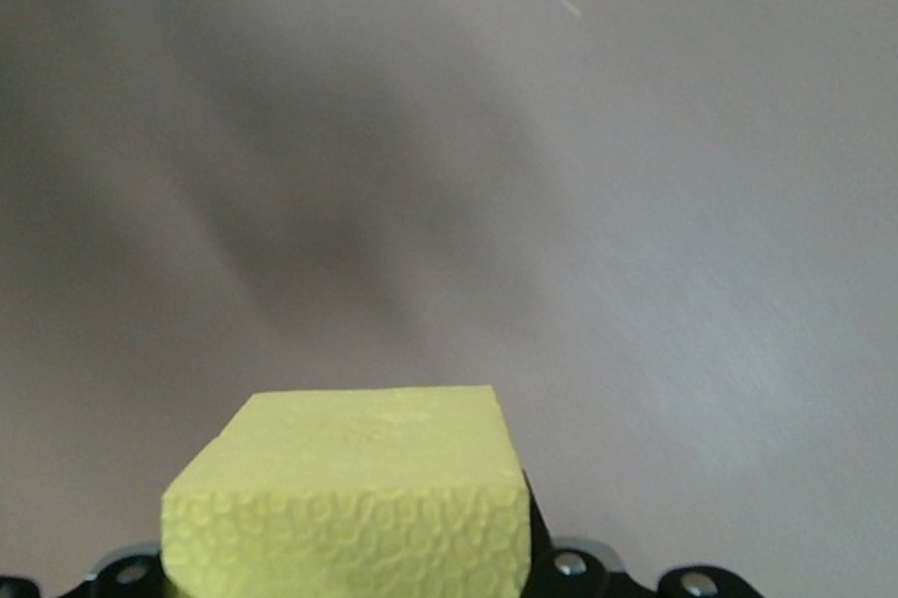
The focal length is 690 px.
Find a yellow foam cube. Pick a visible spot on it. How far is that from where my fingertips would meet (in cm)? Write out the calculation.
Where the fingertips would meet: pixel (369, 494), depth ≈ 16.4 cm
Yellow foam cube: pixel (346, 529), depth ≈ 11.2 cm
Ahead = object depth - fingertip depth = 11.2 - 16.4 = -5.2 cm
Right of the fingertips ≈ 0.0 cm
Down from the fingertips ≈ -1.3 cm
Distance = sqrt(ahead^2 + right^2 + down^2) = sqrt((-5.2)^2 + 0.0^2 + (-1.3)^2) = 5.4 cm
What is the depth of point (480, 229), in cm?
30.8
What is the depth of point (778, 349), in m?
0.296
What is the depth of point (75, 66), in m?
0.324
